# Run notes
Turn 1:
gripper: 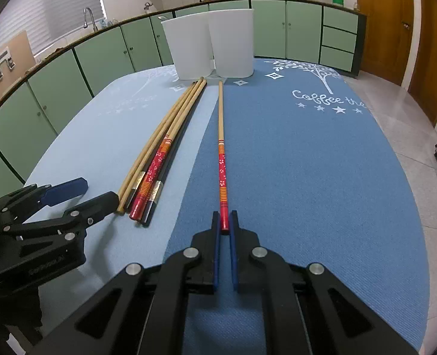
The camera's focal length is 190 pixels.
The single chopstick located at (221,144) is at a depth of 6.8 inches.
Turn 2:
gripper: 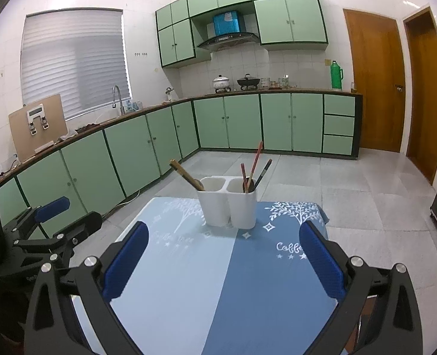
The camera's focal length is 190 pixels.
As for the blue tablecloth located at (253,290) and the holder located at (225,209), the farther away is the holder.
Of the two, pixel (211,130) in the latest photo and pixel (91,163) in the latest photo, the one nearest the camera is pixel (91,163) in the latest photo.
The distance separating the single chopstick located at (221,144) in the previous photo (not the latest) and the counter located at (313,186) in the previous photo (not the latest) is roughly 3.6 inches.
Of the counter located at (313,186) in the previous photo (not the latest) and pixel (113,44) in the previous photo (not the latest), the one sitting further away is pixel (113,44) in the previous photo (not the latest).
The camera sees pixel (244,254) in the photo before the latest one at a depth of 3.0 inches.
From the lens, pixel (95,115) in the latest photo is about 64.8 inches away.
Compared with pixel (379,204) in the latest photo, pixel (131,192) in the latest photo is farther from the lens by 24.3 inches.
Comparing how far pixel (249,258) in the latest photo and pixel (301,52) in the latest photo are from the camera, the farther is pixel (301,52) in the latest photo.
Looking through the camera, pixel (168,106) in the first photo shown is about 9.7 inches away.
